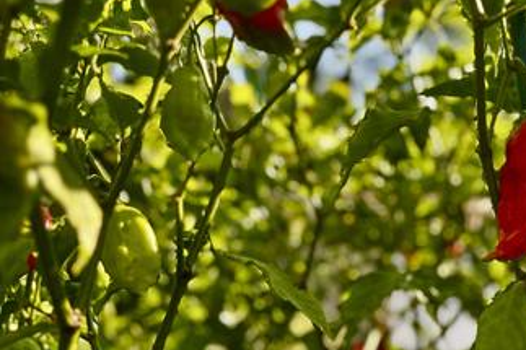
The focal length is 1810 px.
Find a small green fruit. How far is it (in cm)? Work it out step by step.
Location: (131, 249)
Endpoints: (124, 205), (139, 293)
Size in pixels = √((139 - 124)² + (293 - 205)²) = 89 px
True size ≈ 3.9 cm
Distance from the camera = focal length × true size / size in pixels = 1810 × 3.9 / 89 = 79.3 cm
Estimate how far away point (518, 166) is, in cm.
83.2
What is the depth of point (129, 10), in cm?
88.3
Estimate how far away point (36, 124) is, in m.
0.648
